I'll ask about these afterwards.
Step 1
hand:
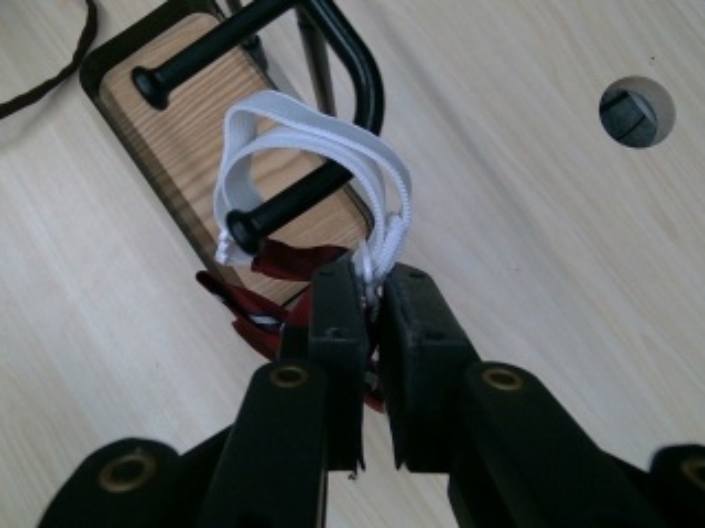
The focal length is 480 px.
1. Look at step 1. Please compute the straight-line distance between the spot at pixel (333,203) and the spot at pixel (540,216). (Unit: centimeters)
roughly 13.5 cm
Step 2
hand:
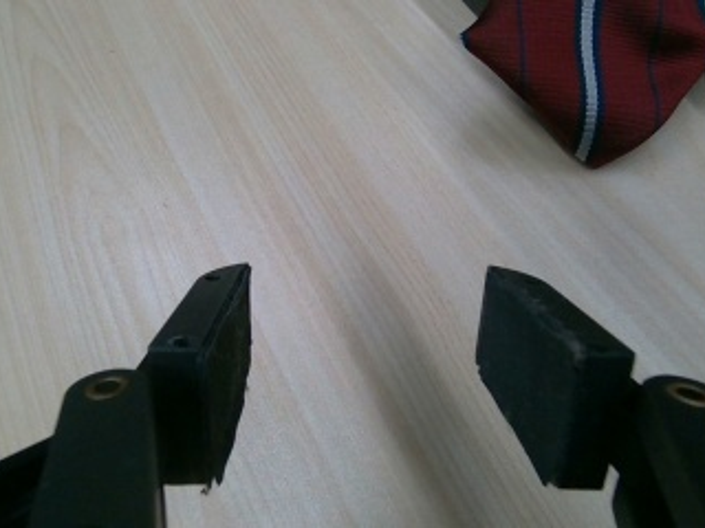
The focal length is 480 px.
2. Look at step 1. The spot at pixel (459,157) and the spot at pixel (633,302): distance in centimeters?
roughly 14.4 cm
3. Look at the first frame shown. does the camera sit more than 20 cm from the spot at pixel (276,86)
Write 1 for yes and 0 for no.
1
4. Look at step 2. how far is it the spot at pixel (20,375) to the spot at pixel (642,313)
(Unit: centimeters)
roughly 20.9 cm
